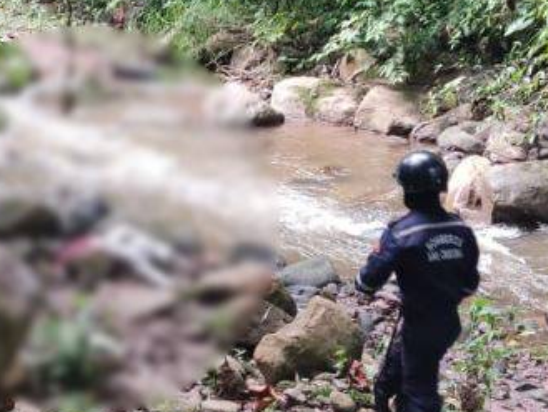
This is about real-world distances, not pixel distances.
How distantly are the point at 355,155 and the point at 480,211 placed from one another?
1338 millimetres

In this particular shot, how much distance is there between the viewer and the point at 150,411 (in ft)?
11.3

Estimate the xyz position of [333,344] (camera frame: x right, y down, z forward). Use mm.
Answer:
(263, 629, 4211)

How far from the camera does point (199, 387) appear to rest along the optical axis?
3697mm

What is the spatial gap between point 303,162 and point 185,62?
710 cm

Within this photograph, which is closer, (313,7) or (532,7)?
(313,7)

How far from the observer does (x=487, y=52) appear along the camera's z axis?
8.90 meters

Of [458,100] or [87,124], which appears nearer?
[87,124]

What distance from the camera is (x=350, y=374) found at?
4190 mm

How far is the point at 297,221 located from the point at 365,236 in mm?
519

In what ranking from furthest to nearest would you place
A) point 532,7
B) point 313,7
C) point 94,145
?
1. point 532,7
2. point 313,7
3. point 94,145

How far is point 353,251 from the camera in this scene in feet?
20.3

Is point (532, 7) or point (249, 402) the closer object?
point (249, 402)

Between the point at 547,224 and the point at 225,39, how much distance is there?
2.72 meters

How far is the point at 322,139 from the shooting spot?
826cm

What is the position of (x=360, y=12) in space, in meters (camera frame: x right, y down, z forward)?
(0.65, -1.48, 6.90)

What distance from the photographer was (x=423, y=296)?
10.8 ft

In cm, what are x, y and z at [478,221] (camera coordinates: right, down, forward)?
(148, 10, 686)

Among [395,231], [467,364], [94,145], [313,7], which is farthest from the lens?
[313,7]

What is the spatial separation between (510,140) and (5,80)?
7.52m

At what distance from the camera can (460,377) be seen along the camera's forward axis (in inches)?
172

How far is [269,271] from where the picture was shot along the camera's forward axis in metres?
0.63

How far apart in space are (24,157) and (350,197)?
6.52 m
